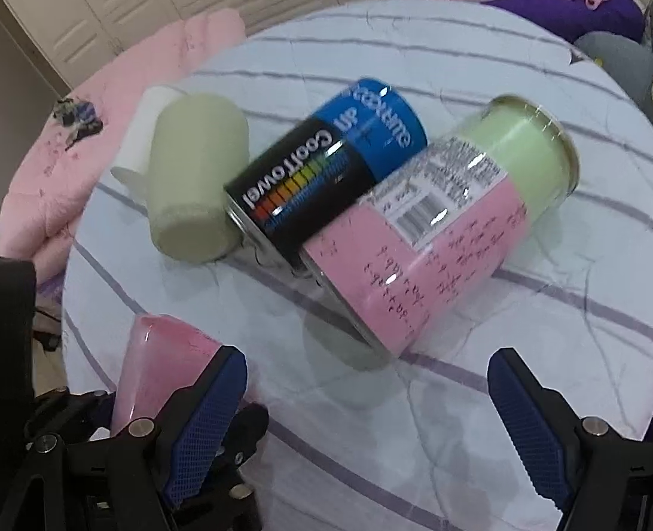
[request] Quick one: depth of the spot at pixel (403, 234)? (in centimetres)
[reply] 13.8 cm
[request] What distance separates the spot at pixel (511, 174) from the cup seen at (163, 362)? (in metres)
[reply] 0.176 m
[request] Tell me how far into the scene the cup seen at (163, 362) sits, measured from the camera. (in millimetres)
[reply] 157 mm
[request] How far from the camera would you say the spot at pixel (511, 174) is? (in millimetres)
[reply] 137 mm
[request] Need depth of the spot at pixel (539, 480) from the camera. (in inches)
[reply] 2.7 in
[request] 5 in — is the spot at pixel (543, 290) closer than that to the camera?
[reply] no
